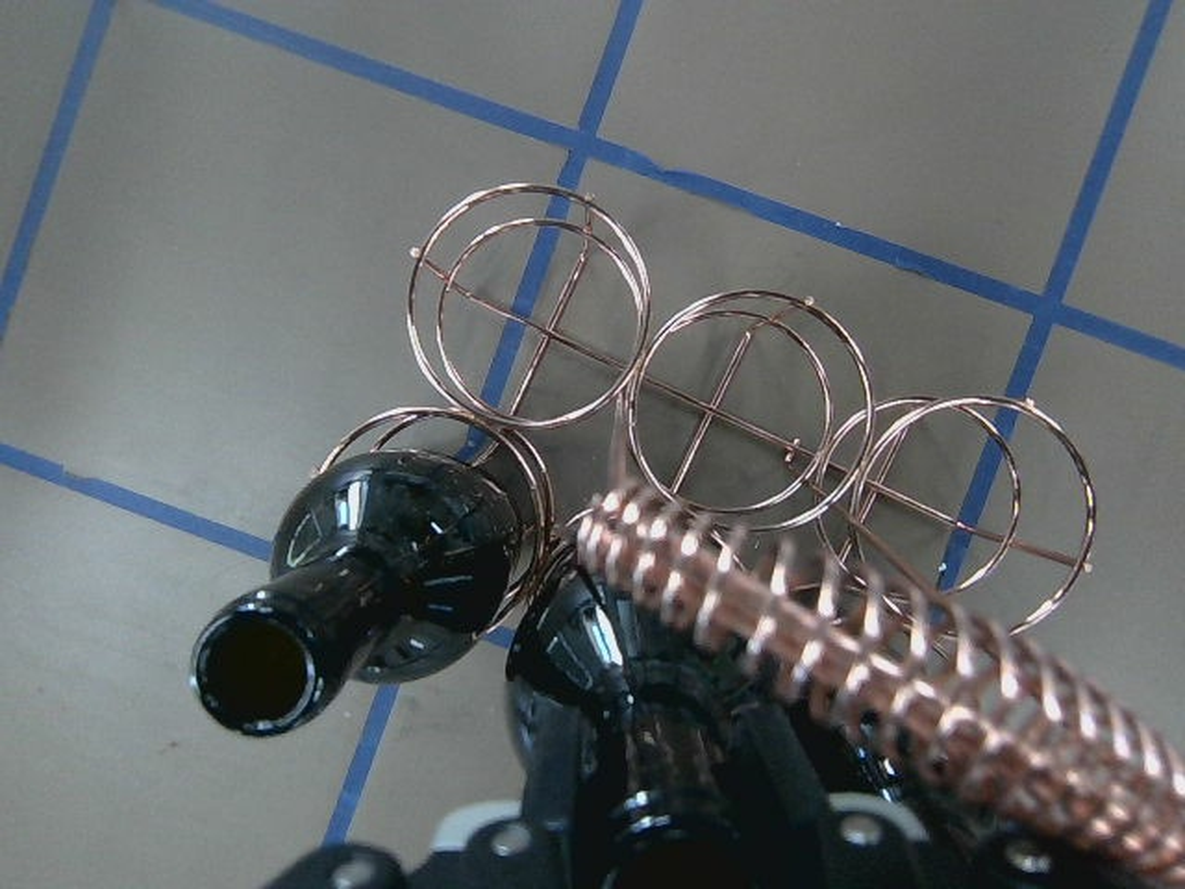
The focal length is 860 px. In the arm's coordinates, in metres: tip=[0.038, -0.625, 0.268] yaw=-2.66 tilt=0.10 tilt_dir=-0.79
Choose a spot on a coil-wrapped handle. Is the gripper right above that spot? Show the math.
Coil-wrapped handle: at (871, 688)
Going straight down, the gripper lands at: (661, 761)
Offset right in the picture ≈ 0.039 m
Offset up in the picture ≈ 0.012 m
Picture right, in the arm's axes = (cos(yaw), sin(yaw)) = (cos(-2.66), sin(-2.66)) = (-0.886, -0.463)
Picture up, in the arm's axes = (-sin(yaw), cos(yaw)) = (0.463, -0.886)
Move = offset right × picture right + offset up × picture up = 0.039 × (-0.886, -0.463) + 0.012 × (0.463, -0.886) = (-0.029, -0.029) m
Goal = tip + move = (0.038, -0.625) + (-0.029, -0.029) = (0.009, -0.654) m
Distance to move = √((-0.029)² + (-0.029)²) = 0.041 m
Lined up (within 0.02 m)? 0.041 ≥ 0.02, so no
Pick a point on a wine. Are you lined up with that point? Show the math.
Wine: at (602, 656)
Going straight down, the gripper lands at: (661, 761)
Offset right in the picture ≈ -0.012 m
Offset up in the picture ≈ 0.011 m
Picture right, in the arm's axes = (cos(yaw), sin(yaw)) = (cos(-2.66), sin(-2.66)) = (-0.886, -0.463)
Picture up, in the arm's axes = (-sin(yaw), cos(yaw)) = (0.463, -0.886)
Move = offset right × picture right + offset up × picture up = -0.012 × (-0.886, -0.463) + 0.011 × (0.463, -0.886) = (0.016, -0.004) m
Goal = tip + move = (0.038, -0.625) + (0.016, -0.004) = (0.054, -0.629) m
Distance to move = √(0.016² + (-0.004)²) = 0.016 m
Lined up (within 0.02 m)? 0.016 < 0.02, so yes
